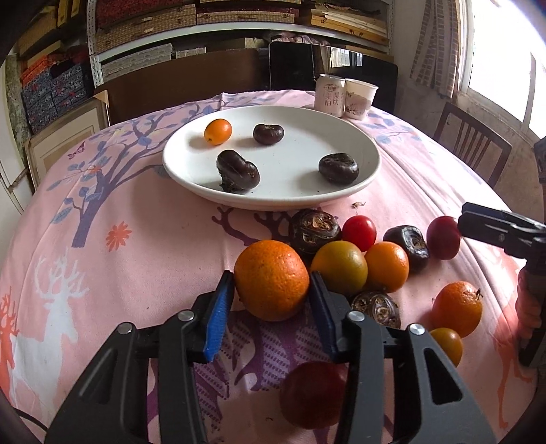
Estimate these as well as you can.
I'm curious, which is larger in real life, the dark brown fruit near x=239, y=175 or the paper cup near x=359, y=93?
paper cup
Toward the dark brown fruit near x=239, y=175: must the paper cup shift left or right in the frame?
left
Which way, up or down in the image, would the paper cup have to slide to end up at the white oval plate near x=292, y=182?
down
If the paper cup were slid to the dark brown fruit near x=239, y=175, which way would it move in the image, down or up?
down
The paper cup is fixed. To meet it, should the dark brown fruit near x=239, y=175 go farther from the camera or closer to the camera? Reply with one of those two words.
farther
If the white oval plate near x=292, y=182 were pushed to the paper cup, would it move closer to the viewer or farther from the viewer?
farther
